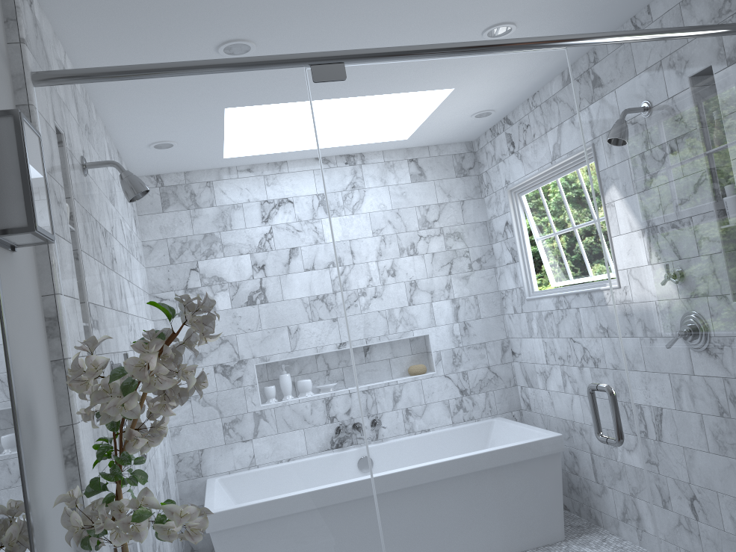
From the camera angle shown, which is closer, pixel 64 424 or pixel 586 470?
pixel 64 424

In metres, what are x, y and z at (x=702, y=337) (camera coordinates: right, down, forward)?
(2.38, 0.44, 4.71)

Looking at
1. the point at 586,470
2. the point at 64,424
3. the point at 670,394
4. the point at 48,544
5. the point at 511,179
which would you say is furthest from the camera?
the point at 511,179

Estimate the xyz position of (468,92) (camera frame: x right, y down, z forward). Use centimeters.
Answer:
(98, -179, 647)

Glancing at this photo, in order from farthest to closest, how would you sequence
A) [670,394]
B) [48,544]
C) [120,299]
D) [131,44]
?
1. [120,299]
2. [670,394]
3. [131,44]
4. [48,544]

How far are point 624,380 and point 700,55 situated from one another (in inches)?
118

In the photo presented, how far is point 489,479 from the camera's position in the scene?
15.6 ft

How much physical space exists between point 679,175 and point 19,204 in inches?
207

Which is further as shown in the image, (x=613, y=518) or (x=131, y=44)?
(x=613, y=518)

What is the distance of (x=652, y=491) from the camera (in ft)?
14.9

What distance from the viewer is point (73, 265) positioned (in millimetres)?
4915

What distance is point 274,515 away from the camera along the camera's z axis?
4.71 meters

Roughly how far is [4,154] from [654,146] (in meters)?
5.41

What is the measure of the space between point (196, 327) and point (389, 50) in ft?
3.52

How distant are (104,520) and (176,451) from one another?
4742 mm

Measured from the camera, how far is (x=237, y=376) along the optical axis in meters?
5.97

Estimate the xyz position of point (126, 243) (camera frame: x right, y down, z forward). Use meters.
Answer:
(-2.19, -0.30, 6.01)

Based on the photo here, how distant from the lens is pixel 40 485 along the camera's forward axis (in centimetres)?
140

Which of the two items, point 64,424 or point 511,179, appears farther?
point 511,179

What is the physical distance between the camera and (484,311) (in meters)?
6.23

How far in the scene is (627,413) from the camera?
4843 millimetres

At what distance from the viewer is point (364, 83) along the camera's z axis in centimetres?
626

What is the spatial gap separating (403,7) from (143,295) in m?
4.51
